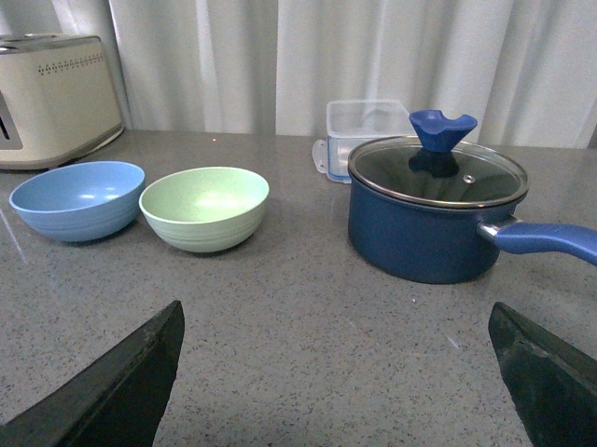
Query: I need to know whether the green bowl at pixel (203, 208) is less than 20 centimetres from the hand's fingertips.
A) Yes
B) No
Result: B
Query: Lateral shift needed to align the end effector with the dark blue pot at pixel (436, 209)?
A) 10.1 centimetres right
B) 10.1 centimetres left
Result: A
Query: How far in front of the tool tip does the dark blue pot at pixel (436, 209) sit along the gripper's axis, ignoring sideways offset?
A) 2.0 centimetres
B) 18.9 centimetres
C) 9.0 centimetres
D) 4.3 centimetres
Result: B
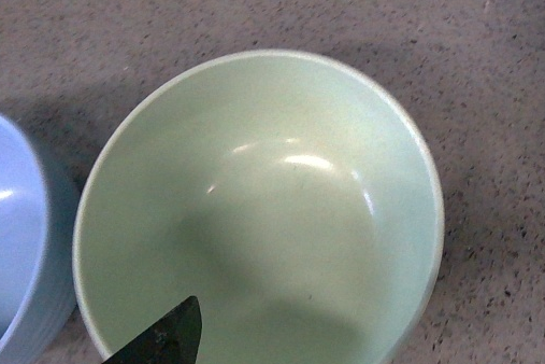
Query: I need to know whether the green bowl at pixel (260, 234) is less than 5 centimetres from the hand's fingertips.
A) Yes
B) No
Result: B
